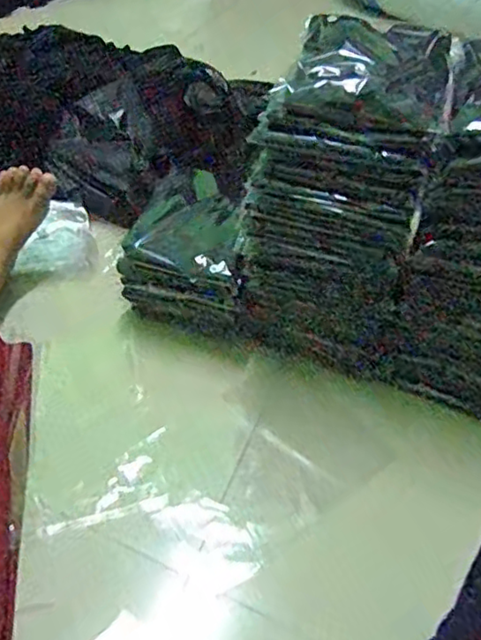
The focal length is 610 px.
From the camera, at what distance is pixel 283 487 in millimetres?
693

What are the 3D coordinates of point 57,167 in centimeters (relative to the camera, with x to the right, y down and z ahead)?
(-30.4, -25.6, 96.5)

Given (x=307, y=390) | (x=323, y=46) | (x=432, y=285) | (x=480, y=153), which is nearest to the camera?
(x=480, y=153)

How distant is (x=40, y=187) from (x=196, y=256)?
24.8cm

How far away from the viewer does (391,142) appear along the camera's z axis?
0.553 meters

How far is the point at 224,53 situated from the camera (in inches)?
86.84

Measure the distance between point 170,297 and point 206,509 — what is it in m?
0.252

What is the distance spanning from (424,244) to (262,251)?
0.588 feet

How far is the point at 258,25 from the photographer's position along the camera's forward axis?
2.139m

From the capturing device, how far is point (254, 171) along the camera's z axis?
2.053ft

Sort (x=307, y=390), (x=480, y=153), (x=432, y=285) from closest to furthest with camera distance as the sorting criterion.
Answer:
(x=480, y=153), (x=432, y=285), (x=307, y=390)

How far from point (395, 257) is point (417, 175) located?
4.18 inches

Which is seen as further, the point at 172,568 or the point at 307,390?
the point at 307,390

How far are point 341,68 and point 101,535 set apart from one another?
20.69 inches

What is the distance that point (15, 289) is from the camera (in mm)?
863

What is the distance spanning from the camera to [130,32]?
216.0 centimetres

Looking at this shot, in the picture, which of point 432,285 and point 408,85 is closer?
point 408,85

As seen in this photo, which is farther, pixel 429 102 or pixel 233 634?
pixel 233 634

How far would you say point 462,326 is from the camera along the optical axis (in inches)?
27.12

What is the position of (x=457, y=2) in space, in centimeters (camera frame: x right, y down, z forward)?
(56.5, -82.3, 146.4)

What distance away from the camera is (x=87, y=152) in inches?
37.69

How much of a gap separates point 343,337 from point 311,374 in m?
0.068

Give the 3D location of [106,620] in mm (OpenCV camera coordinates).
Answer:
(-122, 259, 608)
